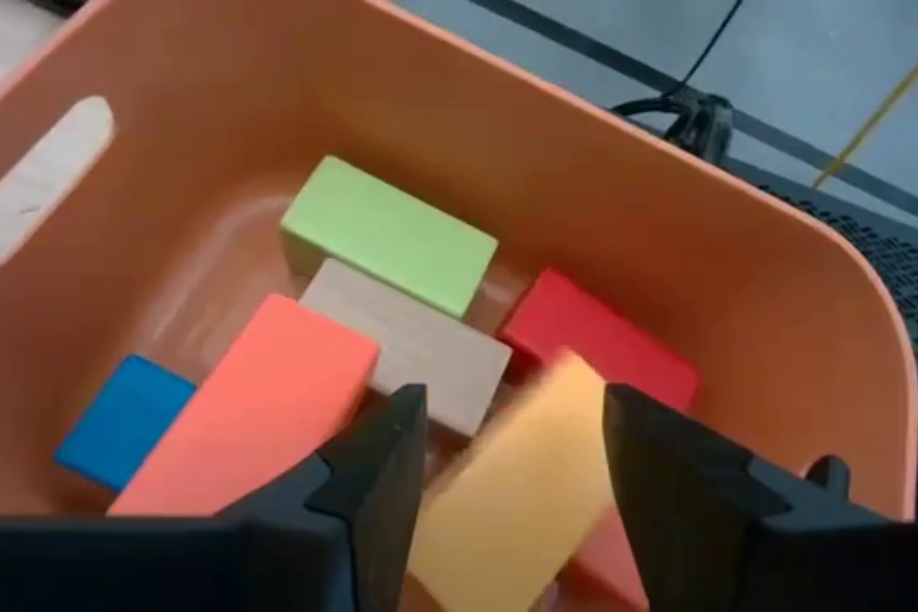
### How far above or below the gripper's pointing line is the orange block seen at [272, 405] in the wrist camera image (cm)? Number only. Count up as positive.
-0.4

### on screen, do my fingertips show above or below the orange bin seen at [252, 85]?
below

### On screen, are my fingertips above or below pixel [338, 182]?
below

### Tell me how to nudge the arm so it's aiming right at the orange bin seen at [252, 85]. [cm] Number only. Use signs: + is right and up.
(-7.0, 6.0)

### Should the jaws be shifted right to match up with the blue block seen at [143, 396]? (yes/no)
no

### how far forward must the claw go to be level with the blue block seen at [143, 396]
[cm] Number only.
2.8

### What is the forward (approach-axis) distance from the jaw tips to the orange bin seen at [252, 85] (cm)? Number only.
7.4

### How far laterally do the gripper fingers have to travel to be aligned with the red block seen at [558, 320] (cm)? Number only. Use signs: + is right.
2.0

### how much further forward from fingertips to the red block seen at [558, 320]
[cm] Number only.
6.5

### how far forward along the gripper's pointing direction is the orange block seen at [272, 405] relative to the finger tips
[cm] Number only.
0.5

